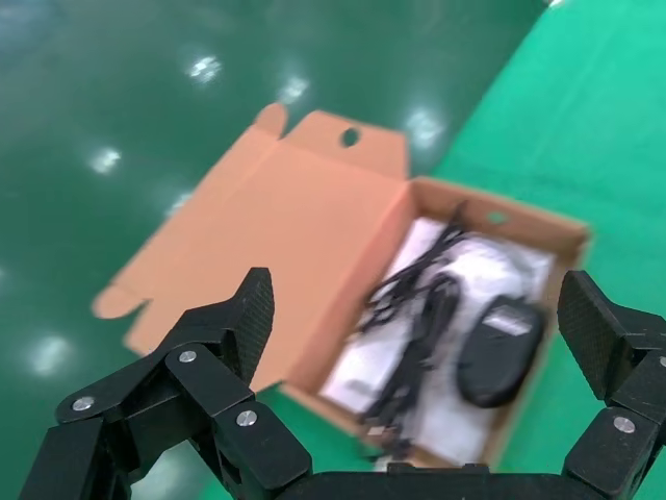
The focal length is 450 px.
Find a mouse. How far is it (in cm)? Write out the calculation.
Position in the image: (501, 349)
Opposite edges: (467, 337), (529, 366)
Size in the image = sqrt((529 - 467)^2 + (366 - 337)^2) = 68 px
Actual size ≈ 5.0 cm
Distance = focal length * actual size / size in the image = 450 * 5.0 / 68 = 33.1 cm
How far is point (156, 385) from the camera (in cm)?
10.3
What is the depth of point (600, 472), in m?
0.074
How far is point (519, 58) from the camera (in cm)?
54.2
